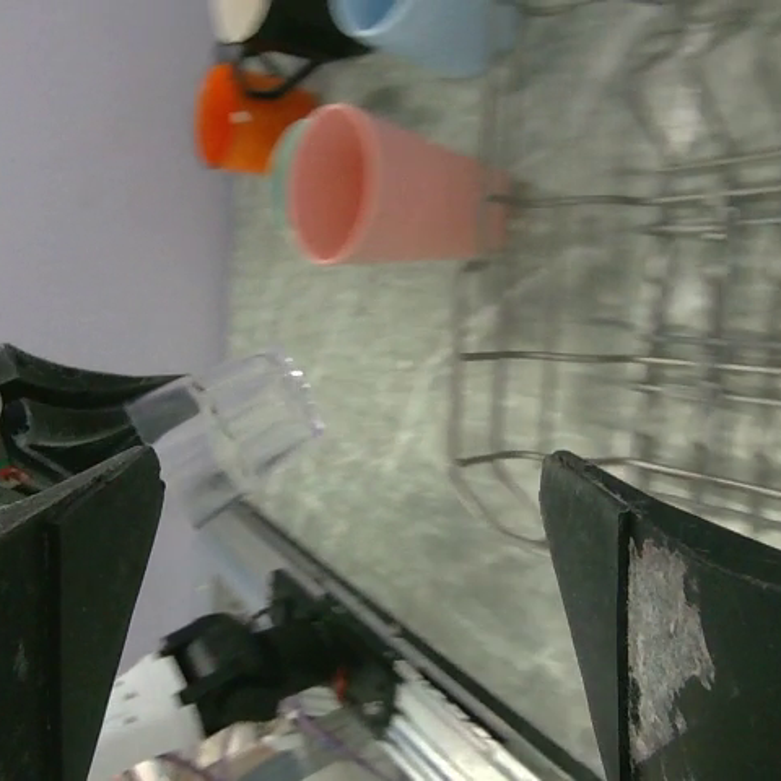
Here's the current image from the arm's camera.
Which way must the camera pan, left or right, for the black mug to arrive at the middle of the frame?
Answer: Left.
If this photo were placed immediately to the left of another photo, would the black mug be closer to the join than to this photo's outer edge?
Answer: No.
